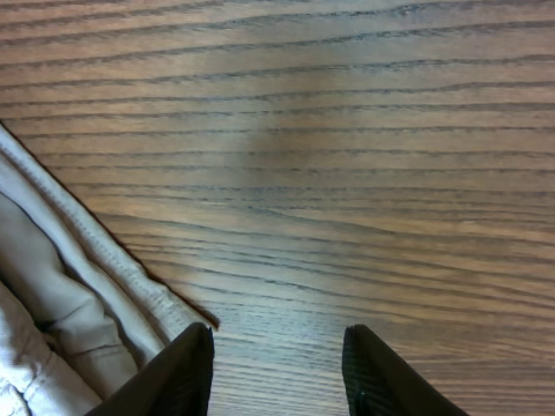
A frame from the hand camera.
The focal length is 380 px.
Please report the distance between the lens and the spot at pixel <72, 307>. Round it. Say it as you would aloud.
Nineteen centimetres.
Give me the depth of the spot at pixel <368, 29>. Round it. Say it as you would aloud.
Fourteen centimetres.
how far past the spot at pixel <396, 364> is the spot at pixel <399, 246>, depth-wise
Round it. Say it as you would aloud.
Ten centimetres.
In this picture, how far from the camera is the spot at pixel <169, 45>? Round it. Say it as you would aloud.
Fifteen centimetres.
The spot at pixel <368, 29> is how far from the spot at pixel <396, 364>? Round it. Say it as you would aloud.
Twelve centimetres.
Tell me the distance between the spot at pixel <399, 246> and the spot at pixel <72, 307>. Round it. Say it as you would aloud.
Seventeen centimetres.
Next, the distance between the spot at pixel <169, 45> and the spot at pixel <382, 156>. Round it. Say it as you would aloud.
Ten centimetres.
